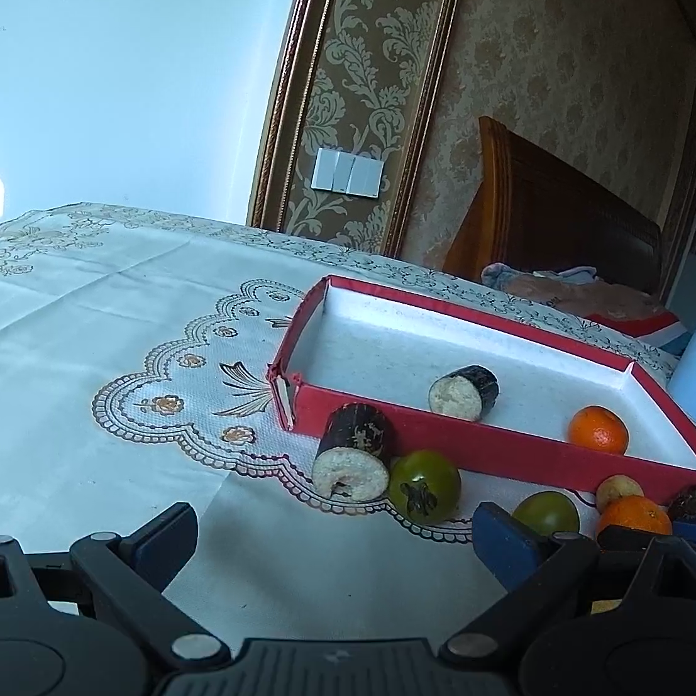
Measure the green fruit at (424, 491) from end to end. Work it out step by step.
Real size ≈ 3.2 cm
Opposite edges: (424, 450), (424, 523)
Apparent size = 523 - 450 = 73 px
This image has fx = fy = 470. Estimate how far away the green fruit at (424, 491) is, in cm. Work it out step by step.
Distance = focal length · real size / apparent size = 470 · 3.2 / 73 = 20.6 cm
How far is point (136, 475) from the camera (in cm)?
19.0
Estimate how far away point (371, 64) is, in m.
0.806
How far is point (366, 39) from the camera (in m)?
0.767
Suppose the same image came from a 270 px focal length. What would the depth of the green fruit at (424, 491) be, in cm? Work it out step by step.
Distance = focal length · real size / apparent size = 270 · 3.2 / 73 = 11.8 cm
